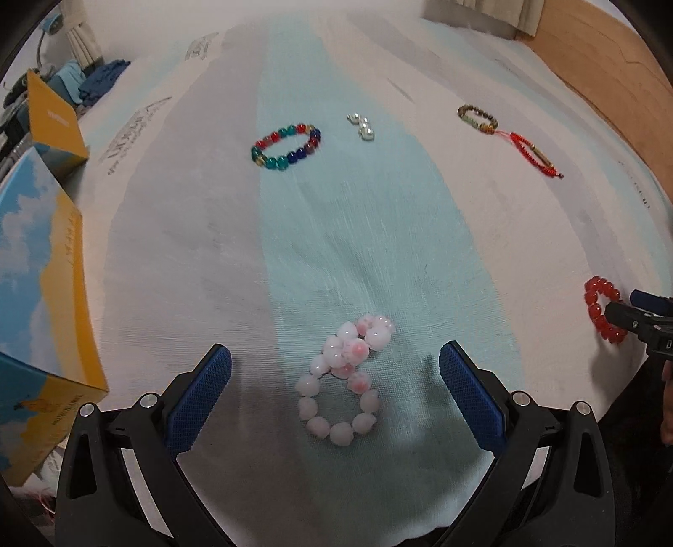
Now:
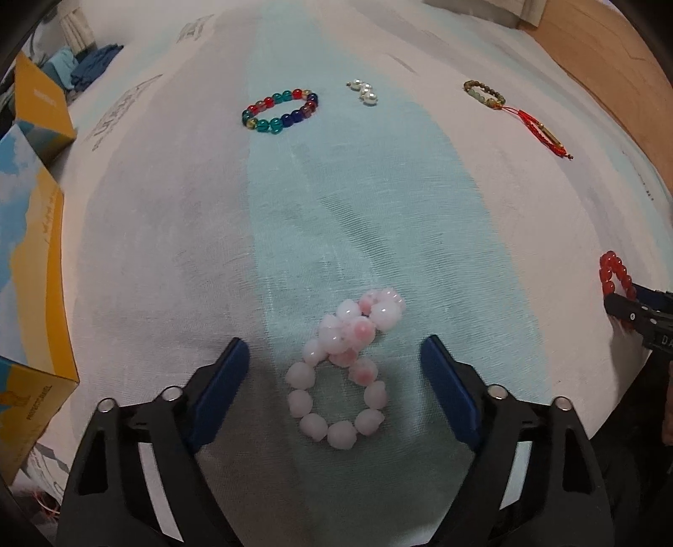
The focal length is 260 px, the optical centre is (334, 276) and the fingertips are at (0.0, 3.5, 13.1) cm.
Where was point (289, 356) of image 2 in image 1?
[298, 369]
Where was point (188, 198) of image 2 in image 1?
[205, 229]
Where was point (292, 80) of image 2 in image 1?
[296, 112]
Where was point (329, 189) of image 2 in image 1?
[331, 226]
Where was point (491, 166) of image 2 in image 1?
[479, 197]
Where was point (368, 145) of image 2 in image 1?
[365, 182]
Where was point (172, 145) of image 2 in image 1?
[187, 176]
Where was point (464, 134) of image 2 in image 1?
[455, 166]
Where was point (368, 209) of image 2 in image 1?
[365, 243]
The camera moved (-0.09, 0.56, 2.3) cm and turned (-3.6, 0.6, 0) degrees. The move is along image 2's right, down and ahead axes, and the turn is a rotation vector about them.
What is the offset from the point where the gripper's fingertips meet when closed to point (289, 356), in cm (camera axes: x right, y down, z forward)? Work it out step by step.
Match in image 1: (298, 369)
Lens distortion: small
Without the rotation = (298, 369) rotated by (3.6, -0.6, 0) degrees = (296, 351)
Parallax in x = 296 - 289 = 7 px, too small to triangulate
Depth: about 10.6 cm
Right of the camera: about -1.9 cm
Down from the camera: about 3.4 cm
From the fingertips = (right, down, depth) - fingertips = (-1.9, 3.4, 10.6) - (0.0, 3.5, 13.1) = (-1.9, -0.1, -2.5) cm
Would closing now pinch that exact spot? yes
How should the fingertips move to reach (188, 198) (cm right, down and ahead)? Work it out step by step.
Match in image 1: (205, 229)
Lens distortion: too large to triangulate
Depth: about 13.7 cm
Right of the camera: about -9.1 cm
Down from the camera: about -4.8 cm
From the fingertips = (right, down, depth) - fingertips = (-9.1, -4.8, 13.7) - (0.0, 3.5, 13.1) = (-9.1, -8.3, 0.6) cm
Would closing now pinch that exact spot? no
